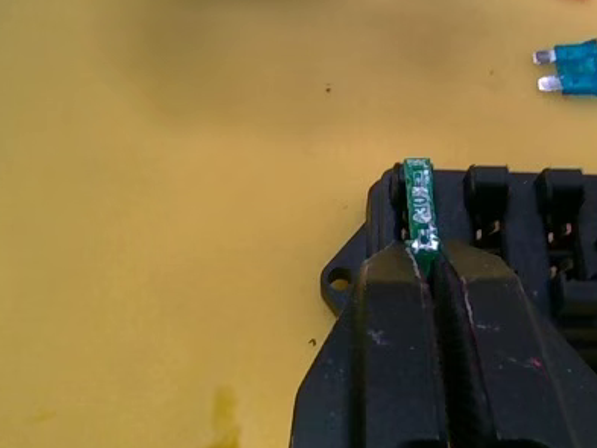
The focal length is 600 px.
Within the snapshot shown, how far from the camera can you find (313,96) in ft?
0.564

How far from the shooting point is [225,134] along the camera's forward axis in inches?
6.54

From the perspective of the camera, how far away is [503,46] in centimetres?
17.8

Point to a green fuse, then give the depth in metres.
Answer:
(418, 201), 0.106 metres

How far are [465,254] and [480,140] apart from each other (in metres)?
0.083

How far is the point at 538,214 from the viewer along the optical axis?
0.424ft

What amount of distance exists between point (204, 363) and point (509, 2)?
0.481ft

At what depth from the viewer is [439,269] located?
3.48 inches

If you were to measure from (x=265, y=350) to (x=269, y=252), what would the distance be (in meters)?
0.024

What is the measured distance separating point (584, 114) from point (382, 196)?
0.258ft

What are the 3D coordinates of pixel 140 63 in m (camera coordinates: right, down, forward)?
(-0.046, -0.047, 0.180)

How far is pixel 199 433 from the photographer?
0.131 metres

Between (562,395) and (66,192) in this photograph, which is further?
(66,192)

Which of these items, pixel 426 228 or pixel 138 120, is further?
pixel 138 120

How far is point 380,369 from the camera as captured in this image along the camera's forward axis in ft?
0.208

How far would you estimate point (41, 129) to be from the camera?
17.1 centimetres

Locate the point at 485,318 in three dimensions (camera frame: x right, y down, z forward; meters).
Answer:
(0.022, 0.011, 0.069)

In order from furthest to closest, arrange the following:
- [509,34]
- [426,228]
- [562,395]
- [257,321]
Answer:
[509,34]
[257,321]
[426,228]
[562,395]
